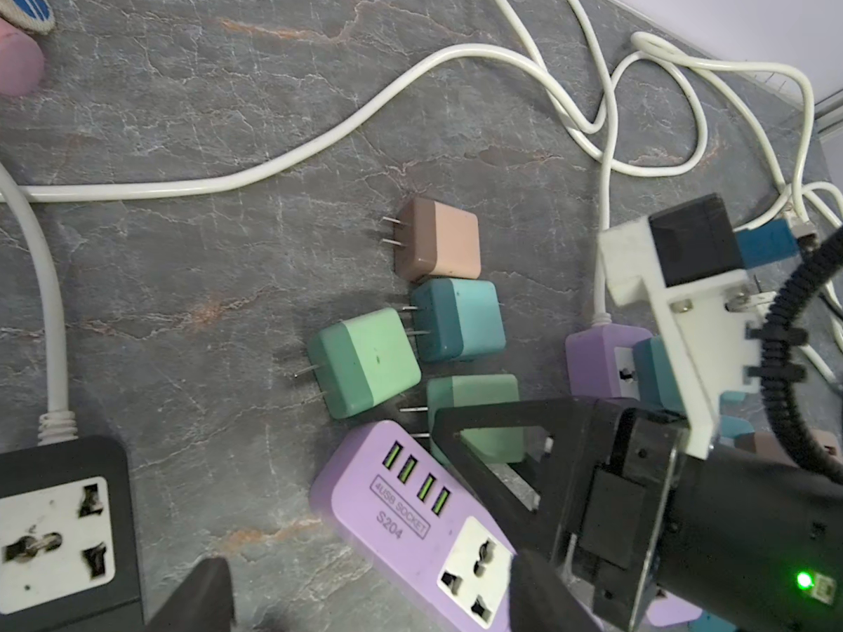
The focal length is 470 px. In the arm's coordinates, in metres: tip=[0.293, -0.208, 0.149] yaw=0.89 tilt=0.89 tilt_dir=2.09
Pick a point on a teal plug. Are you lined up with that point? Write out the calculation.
Teal plug: at (458, 315)
Going straight down, the gripper lands at: (231, 538)
Error right in the image ≈ 0.108 m
Error up in the image ≈ 0.103 m
Image right, in the arm's axes = (cos(yaw), sin(yaw)) = (cos(0.89), sin(0.89)) = (0.629, 0.777)
Image up, in the arm's axes = (-sin(yaw), cos(yaw)) = (-0.777, 0.629)
Move = error right * image right + error up * image up = 0.108 * (0.629, 0.777) + 0.103 * (-0.777, 0.629) = (-0.012, 0.149) m
Goal = tip + move = (0.293, -0.208) + (-0.012, 0.149) = (0.281, -0.059) m
Distance to move = sqrt((-0.012)^2 + 0.149^2) = 0.149 m
Lined up (within 0.02 m)? 0.149 >= 0.02, so no
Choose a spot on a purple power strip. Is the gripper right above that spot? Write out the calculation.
Purple power strip: at (402, 511)
Going straight down, the gripper lands at: (231, 538)
Error right in the image ≈ 0.070 m
Error up in the image ≈ 0.010 m
Image right, in the arm's axes = (cos(yaw), sin(yaw)) = (cos(0.89), sin(0.89)) = (0.629, 0.777)
Image up, in the arm's axes = (-sin(yaw), cos(yaw)) = (-0.777, 0.629)
Move = error right * image right + error up * image up = 0.070 * (0.629, 0.777) + 0.010 * (-0.777, 0.629) = (0.036, 0.061) m
Goal = tip + move = (0.293, -0.208) + (0.036, 0.061) = (0.329, -0.147) m
Distance to move = sqrt(0.036^2 + 0.061^2) = 0.071 m
Lined up (within 0.02 m)? 0.071 >= 0.02, so no
